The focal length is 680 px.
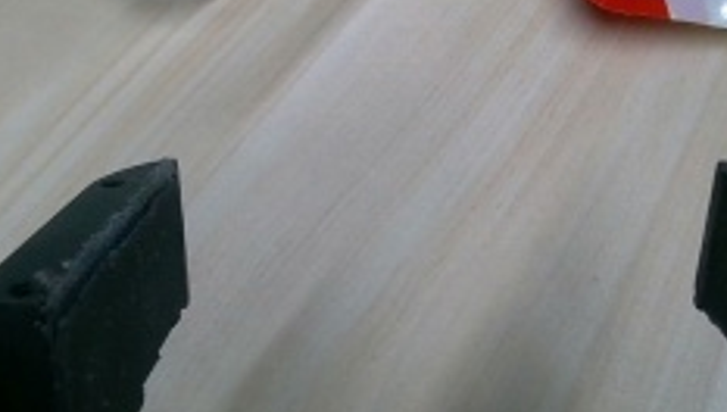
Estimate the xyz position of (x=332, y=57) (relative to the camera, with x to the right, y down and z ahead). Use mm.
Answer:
(-7, -35, 159)

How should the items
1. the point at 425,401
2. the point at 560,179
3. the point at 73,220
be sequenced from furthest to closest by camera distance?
the point at 560,179
the point at 425,401
the point at 73,220

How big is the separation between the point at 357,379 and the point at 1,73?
107mm

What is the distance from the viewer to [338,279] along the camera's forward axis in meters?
0.135

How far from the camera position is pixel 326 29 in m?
0.163

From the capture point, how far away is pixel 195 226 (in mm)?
139

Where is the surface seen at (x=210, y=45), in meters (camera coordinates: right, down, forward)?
(-0.036, -0.038, 0.160)

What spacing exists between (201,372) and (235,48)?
7.6 centimetres

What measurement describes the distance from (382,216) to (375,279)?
1.4 centimetres

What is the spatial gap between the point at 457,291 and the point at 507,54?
2.43 inches

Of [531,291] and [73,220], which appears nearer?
[73,220]

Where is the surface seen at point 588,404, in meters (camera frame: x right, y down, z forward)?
(0.041, 0.036, 0.125)

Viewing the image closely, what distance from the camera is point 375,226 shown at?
0.140 meters

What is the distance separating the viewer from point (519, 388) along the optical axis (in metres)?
0.126

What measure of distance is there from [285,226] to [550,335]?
5.6 cm

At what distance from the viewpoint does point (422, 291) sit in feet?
0.439

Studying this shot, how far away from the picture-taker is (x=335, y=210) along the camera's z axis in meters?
0.141

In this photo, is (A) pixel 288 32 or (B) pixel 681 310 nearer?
(B) pixel 681 310

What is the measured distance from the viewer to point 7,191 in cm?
14.2

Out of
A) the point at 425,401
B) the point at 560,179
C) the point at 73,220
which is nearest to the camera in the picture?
the point at 73,220

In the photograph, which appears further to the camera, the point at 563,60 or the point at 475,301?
the point at 563,60

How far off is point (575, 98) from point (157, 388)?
10.8 cm

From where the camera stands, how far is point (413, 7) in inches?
6.57
